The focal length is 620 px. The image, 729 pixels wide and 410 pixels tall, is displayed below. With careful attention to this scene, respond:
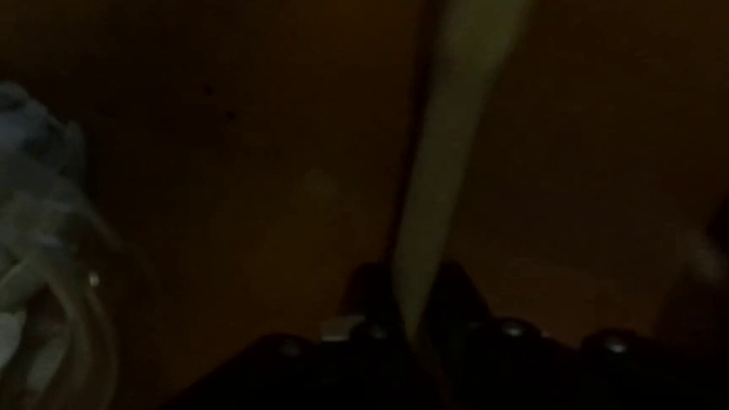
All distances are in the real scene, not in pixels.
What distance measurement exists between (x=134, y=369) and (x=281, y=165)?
0.263 ft

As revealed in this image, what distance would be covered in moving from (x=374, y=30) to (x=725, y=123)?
89 mm

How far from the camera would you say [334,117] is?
14.4 cm

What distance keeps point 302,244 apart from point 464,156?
1.82 inches

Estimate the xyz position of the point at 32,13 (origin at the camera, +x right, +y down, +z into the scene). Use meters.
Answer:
(-0.068, -0.040, 0.123)

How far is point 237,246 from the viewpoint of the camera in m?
0.159

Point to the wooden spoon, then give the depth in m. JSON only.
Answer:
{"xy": [462, 85], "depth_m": 0.144}

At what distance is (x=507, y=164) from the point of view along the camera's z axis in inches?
6.18

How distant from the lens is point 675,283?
0.605ft

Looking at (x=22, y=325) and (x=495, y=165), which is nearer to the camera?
(x=22, y=325)

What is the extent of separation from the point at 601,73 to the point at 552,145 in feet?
0.063

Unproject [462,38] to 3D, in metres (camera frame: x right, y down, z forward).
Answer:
(0.021, -0.036, 0.139)

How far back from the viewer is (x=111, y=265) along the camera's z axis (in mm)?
155

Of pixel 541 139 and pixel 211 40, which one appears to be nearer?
pixel 211 40

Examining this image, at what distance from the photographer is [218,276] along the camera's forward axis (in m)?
0.163

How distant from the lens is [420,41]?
5.42 inches

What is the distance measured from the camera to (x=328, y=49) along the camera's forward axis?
0.136 m

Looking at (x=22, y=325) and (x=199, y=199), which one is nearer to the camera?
(x=22, y=325)
